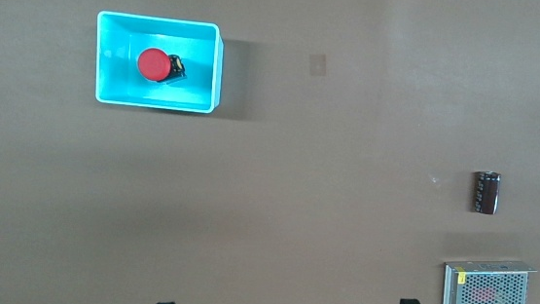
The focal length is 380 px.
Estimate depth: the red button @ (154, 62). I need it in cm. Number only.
45
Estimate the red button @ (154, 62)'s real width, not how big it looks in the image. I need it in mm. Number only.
37
